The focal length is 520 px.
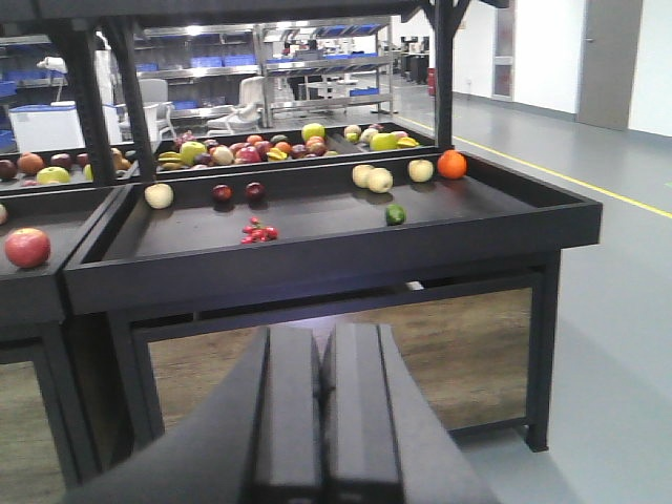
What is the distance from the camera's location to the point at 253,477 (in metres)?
0.071

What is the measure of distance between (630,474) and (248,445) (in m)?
1.667

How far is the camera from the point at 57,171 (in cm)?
176.3

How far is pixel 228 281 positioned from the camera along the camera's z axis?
1.049 m

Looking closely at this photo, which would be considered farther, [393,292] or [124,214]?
[124,214]

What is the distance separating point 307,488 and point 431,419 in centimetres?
2.5

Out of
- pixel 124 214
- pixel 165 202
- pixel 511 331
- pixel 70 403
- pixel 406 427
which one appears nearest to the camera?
pixel 406 427

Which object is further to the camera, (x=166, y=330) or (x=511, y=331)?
(x=511, y=331)

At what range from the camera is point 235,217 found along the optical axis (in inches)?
56.86

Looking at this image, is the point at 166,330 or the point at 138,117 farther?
the point at 138,117

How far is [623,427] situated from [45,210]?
6.085 ft

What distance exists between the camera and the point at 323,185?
5.699ft

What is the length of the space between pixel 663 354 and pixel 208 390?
5.460ft

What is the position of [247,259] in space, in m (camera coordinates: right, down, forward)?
(-0.153, 0.063, 1.041)

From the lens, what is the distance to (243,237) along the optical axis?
1280 millimetres

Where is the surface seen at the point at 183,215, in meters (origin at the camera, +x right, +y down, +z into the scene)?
(-0.404, -0.037, 1.497)

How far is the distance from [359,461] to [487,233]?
43.72 inches

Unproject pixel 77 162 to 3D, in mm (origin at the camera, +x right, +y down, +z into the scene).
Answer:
(-1045, -281, 2219)

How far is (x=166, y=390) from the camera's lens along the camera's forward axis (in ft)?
3.852

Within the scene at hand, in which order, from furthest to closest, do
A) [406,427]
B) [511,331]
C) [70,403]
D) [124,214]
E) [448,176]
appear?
[448,176]
[124,214]
[511,331]
[70,403]
[406,427]

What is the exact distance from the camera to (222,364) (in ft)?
3.871

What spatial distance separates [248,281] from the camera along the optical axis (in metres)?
1.057

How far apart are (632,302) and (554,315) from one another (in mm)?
1226
